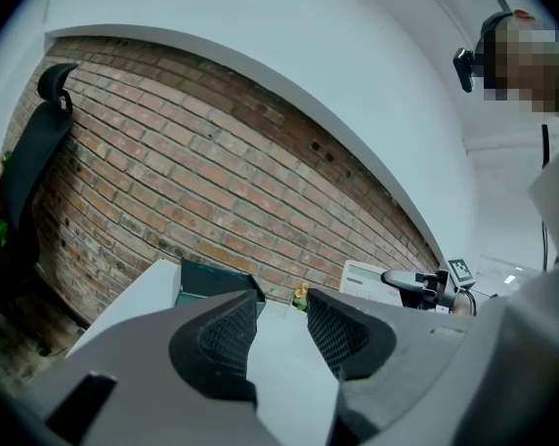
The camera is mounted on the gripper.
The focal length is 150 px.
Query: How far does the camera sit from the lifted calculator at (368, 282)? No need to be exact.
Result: 25 cm
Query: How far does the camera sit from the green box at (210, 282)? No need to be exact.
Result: 38 cm
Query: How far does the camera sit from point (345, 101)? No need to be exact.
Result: 38 cm
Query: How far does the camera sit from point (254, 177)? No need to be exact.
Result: 50 cm
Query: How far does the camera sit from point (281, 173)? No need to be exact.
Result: 52 cm
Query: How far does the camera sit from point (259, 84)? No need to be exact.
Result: 43 cm
